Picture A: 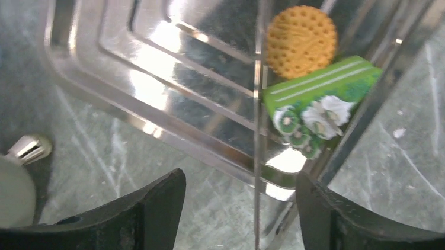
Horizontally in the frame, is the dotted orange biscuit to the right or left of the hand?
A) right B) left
A
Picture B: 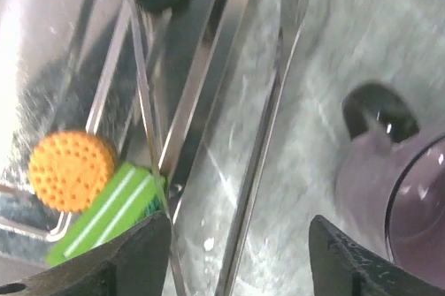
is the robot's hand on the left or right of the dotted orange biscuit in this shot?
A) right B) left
A
